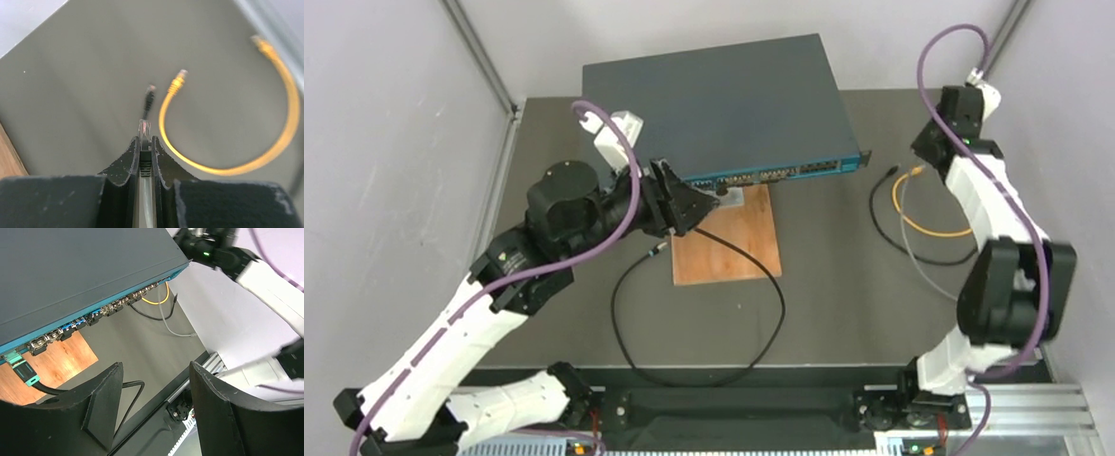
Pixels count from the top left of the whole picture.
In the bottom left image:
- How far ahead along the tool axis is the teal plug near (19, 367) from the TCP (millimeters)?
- That'd be 6 millimeters.
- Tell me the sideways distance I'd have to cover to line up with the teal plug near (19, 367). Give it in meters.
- For the teal plug near (19, 367): 0.122 meters to the left.
